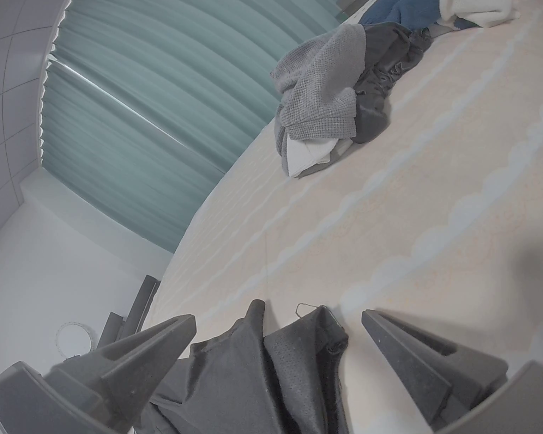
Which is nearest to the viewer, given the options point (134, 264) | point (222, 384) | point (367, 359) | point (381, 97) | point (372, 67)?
point (367, 359)

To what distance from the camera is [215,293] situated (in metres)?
0.28

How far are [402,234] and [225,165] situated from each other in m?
1.69

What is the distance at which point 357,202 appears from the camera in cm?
15.1

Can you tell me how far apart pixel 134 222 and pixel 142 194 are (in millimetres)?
553

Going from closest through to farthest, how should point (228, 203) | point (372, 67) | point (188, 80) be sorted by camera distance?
1. point (372, 67)
2. point (228, 203)
3. point (188, 80)

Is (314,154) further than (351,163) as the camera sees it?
Yes

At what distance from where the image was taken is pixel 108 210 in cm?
194.6

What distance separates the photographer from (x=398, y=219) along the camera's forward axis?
0.11m

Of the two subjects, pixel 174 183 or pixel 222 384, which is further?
pixel 174 183

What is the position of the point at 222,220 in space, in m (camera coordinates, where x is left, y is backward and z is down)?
(0.139, -0.515, 0.011)

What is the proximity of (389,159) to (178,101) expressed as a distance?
165.5 centimetres

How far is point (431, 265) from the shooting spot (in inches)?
3.07

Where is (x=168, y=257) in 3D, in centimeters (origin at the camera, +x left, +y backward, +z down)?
(153.6, -246.3, 58.5)

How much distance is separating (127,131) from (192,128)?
2.245 feet

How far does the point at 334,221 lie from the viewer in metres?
0.16

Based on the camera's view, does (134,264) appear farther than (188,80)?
Yes

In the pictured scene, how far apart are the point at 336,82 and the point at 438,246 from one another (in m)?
0.20

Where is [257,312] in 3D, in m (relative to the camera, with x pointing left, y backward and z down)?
(0.013, -0.153, 0.086)

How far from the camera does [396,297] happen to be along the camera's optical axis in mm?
85

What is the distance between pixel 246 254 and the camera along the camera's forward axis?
0.887ft

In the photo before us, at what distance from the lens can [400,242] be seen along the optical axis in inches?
3.96

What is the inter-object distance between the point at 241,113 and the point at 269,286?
4.841ft
